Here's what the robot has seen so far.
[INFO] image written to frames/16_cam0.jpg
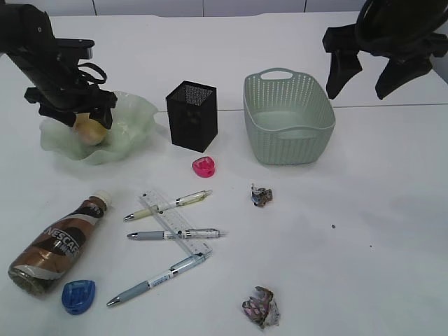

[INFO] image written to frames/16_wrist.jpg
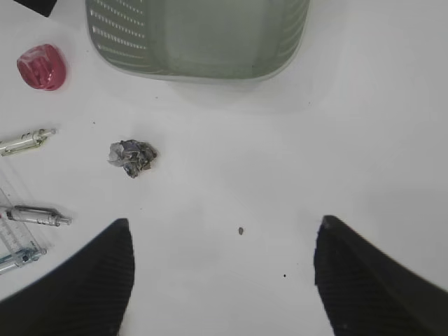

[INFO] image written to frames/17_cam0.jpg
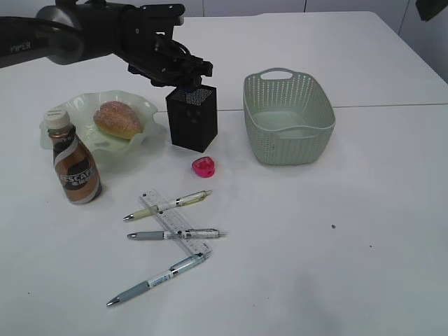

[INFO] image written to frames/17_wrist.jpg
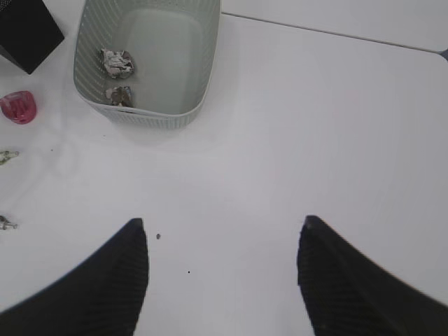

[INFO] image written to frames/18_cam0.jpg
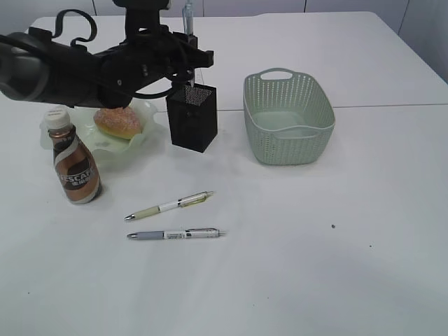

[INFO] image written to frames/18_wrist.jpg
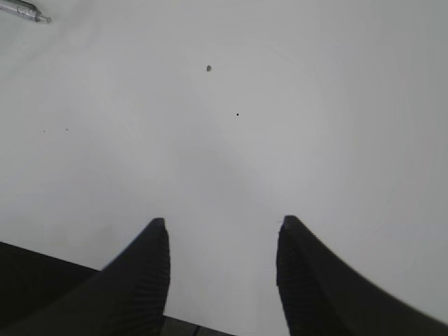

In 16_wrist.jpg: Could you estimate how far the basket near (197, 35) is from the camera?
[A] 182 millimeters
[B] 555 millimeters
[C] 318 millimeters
C
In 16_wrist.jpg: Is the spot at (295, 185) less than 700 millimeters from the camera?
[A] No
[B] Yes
B
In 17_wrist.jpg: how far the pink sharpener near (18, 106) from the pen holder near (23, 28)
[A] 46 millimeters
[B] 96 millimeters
B
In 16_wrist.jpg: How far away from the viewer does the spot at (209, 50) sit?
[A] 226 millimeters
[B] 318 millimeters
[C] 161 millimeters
B
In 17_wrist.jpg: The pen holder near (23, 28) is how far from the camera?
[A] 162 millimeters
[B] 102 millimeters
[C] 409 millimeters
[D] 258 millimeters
C
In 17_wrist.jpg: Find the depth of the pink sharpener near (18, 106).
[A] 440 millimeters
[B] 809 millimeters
A
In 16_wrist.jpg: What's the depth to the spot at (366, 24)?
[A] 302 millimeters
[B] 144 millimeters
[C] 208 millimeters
A
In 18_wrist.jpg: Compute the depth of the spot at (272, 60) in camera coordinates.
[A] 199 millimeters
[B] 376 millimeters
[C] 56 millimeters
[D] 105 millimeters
B
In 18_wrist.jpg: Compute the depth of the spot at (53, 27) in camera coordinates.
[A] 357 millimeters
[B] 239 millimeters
A
